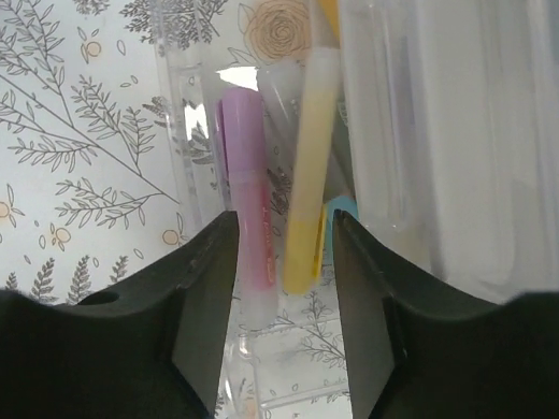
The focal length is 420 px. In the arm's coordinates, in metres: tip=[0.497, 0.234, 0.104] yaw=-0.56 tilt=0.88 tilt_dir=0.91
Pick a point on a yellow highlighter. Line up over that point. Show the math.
Yellow highlighter: pixel (296, 284)
Spot straight below the gripper: (271, 204)
Offset right in the image ≈ 0.013 m
Offset up in the image ≈ -0.041 m
Image right, in the arm's axes = (cos(yaw), sin(yaw)) = (cos(-0.56), sin(-0.56)) = (0.847, -0.531)
Image up, in the arm's axes = (-sin(yaw), cos(yaw)) = (0.531, 0.847)
Move = offset right × image right + offset up × image up = 0.013 × (0.847, -0.531) + (-0.041) × (0.531, 0.847) = (-0.011, -0.042) m
Target = tip + move = (0.497, 0.234) + (-0.011, -0.042) = (0.486, 0.192) m
Length of the move = √((-0.011)² + (-0.042)²) = 0.043 m
Lined up before the move (within 0.02 m)? 0.043 ≥ 0.02, so no
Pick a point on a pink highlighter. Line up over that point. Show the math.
Pink highlighter: pixel (241, 102)
Spot straight below the gripper: (271, 204)
Offset right in the image ≈ -0.015 m
Offset up in the image ≈ 0.050 m
Image right, in the arm's axes = (cos(yaw), sin(yaw)) = (cos(-0.56), sin(-0.56)) = (0.847, -0.531)
Image up, in the arm's axes = (-sin(yaw), cos(yaw)) = (0.531, 0.847)
Move = offset right × image right + offset up × image up = -0.015 × (0.847, -0.531) + 0.050 × (0.531, 0.847) = (0.014, 0.050) m
Target = tip + move = (0.497, 0.234) + (0.014, 0.050) = (0.511, 0.284) m
Length of the move = √(0.014² + 0.050²) = 0.052 m
Lined up before the move (within 0.02 m)? 0.052 ≥ 0.02, so no
